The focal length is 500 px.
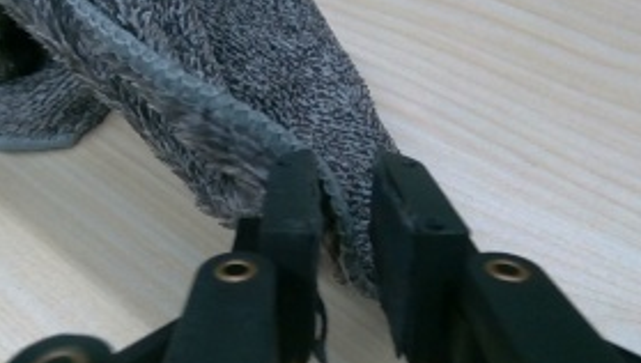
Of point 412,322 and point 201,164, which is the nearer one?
point 412,322

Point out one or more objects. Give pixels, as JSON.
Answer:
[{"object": "cloth", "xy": [161, 33]}]

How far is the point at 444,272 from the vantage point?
0.252ft

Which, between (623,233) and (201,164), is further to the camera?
(623,233)

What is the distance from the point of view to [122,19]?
0.107 meters

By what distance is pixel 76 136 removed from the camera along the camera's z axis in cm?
18.6

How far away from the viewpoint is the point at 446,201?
85 mm

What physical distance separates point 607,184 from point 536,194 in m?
0.024

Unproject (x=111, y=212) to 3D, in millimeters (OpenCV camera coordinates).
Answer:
(-73, 11, 172)

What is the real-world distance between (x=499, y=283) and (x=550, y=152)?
0.124m

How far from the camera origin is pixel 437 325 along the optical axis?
0.079 metres

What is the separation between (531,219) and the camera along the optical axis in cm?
16.6

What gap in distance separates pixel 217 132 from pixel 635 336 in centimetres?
13.2

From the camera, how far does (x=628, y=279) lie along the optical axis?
15.6 centimetres

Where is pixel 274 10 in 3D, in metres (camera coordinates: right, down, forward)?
(-0.017, -0.061, 0.176)

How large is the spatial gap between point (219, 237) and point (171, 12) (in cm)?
7.4

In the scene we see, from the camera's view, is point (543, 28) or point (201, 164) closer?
point (201, 164)

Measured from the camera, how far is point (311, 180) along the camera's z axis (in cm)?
9.0
